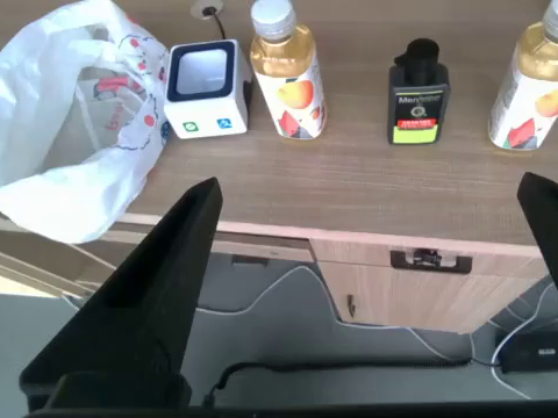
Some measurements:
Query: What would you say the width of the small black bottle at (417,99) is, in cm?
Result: 6.1 cm
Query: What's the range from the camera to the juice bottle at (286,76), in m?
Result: 0.383 m
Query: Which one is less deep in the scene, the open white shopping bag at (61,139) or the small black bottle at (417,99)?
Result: the small black bottle
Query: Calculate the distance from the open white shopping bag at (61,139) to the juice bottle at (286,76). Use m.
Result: 0.370 m
